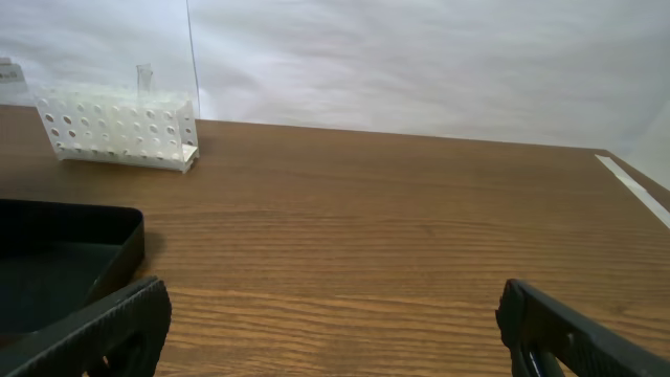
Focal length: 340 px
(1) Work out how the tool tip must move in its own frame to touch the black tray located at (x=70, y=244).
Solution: 26.2 centimeters to the left, then 13.0 centimeters down, then 19.2 centimeters forward.
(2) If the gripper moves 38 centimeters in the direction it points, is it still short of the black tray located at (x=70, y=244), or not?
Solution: No.
